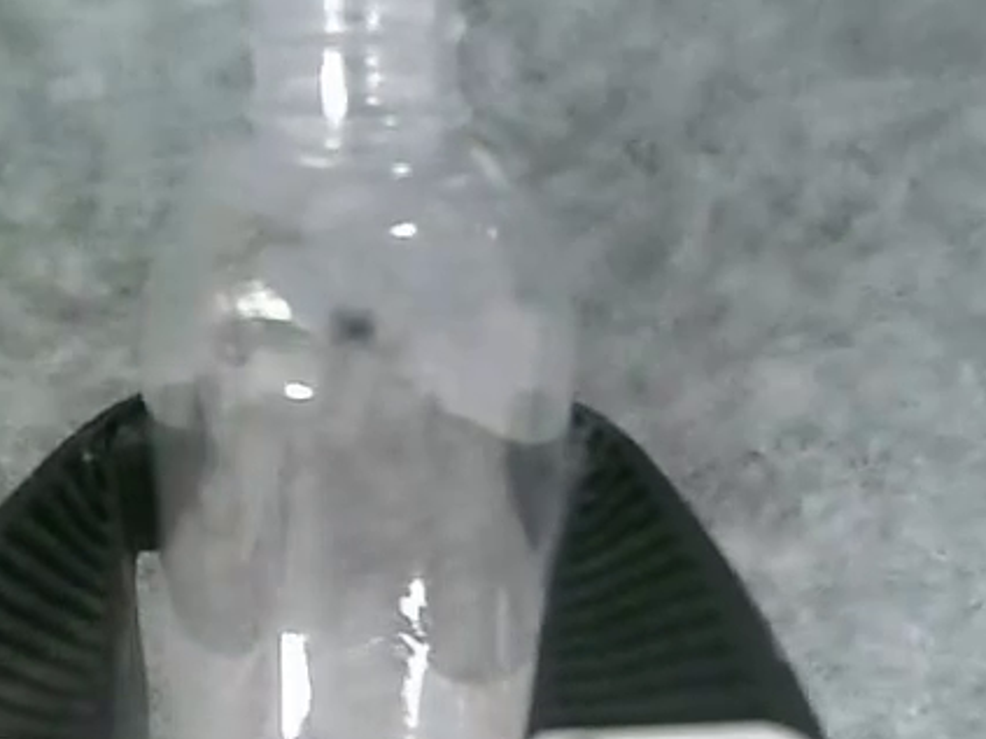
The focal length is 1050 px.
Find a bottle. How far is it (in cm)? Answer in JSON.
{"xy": [357, 322], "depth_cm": 11.4}
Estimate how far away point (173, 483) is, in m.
0.12
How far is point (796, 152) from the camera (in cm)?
12.3
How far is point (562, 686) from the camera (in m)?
0.09
